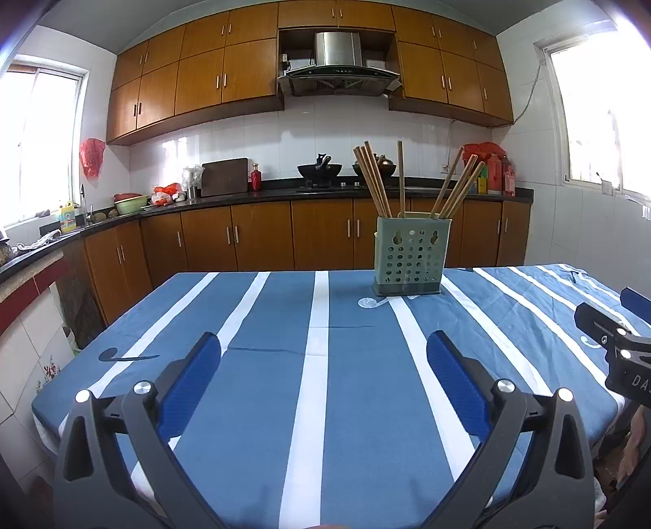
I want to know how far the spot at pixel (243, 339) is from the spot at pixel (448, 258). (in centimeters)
158.1 centimeters
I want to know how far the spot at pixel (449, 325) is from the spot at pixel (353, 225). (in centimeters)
119.2 centimeters
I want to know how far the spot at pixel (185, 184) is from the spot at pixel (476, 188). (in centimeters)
241.4 centimeters
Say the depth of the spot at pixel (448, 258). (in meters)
1.565 meters
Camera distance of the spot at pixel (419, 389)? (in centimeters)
21.8 centimeters
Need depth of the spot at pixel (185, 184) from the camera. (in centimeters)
174.0 centimeters
